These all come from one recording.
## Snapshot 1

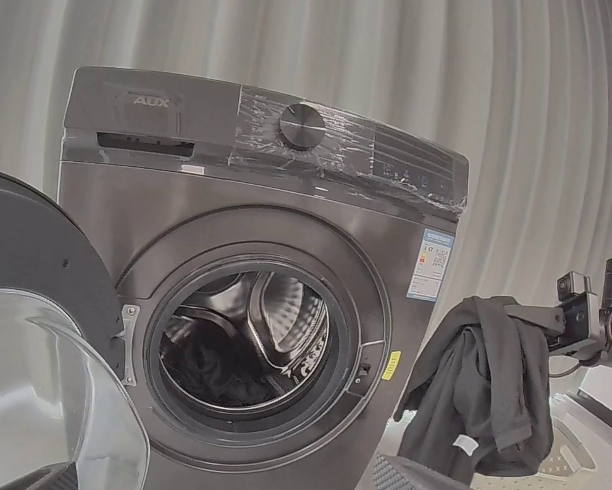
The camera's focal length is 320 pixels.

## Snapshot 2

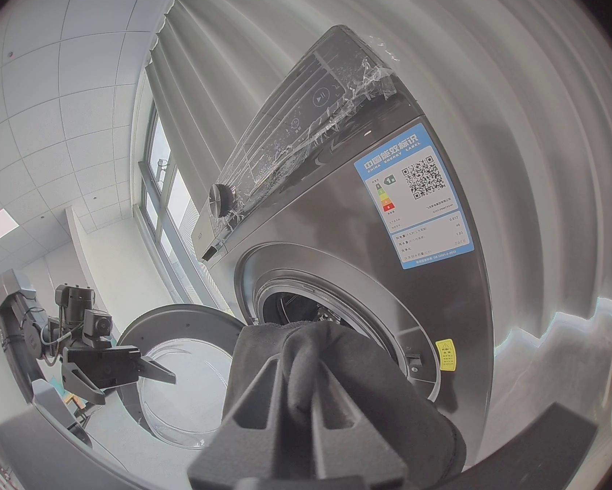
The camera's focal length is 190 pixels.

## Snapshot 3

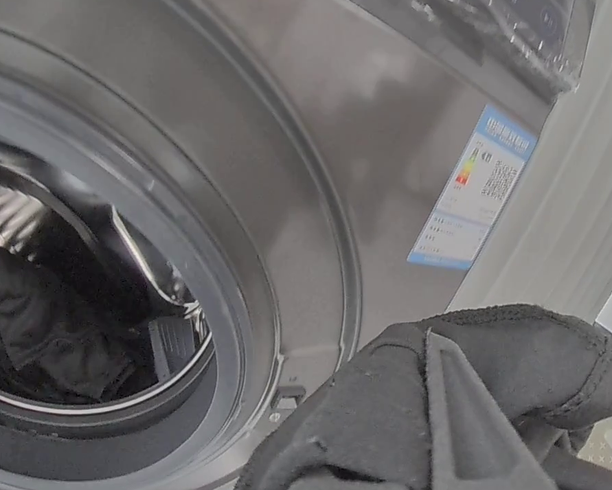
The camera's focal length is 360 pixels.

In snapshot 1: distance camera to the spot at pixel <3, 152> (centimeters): 56
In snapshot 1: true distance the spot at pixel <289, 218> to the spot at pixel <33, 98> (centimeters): 70
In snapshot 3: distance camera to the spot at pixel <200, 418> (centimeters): 27
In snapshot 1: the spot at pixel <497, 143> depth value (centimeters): 113
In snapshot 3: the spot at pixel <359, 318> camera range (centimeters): 24
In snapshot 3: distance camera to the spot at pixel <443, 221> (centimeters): 21
